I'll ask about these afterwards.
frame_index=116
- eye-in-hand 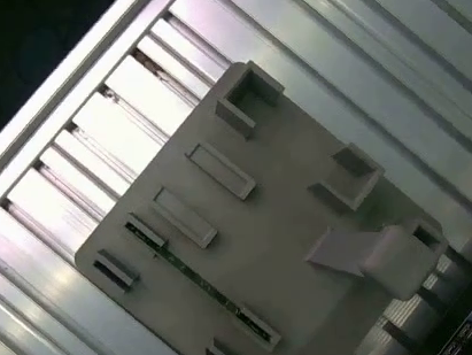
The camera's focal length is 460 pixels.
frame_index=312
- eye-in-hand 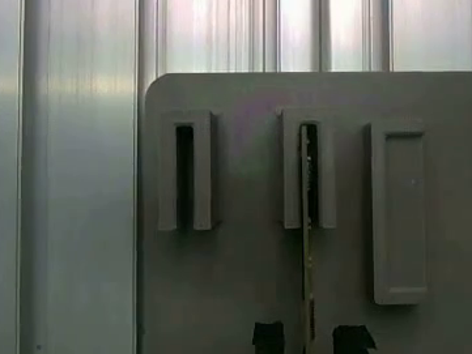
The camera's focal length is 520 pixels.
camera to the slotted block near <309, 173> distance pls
approx. 15.4 cm

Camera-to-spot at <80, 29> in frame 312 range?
approx. 18.1 cm

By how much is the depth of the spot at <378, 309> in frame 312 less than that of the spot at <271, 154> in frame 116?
19.0 cm

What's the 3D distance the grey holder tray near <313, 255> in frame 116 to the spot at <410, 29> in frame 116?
approx. 20.5 cm

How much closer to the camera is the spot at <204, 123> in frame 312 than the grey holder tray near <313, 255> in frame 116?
19.9 cm

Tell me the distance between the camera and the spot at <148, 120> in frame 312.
approx. 17.4 cm

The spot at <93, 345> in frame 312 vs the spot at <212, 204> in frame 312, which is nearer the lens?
the spot at <212, 204> in frame 312

